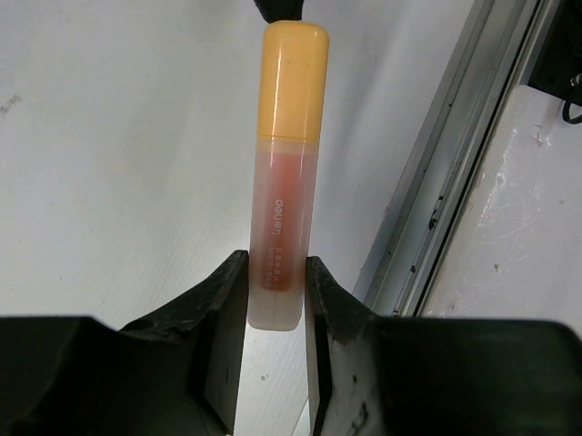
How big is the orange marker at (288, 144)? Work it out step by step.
Real size ≈ 11.6 cm
Endpoints: (276, 330), (297, 22)
Size in the image = √((297 - 276)² + (330 - 22)²) = 309 px
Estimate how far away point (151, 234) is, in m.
0.343
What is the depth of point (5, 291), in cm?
34.4
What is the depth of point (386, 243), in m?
0.344
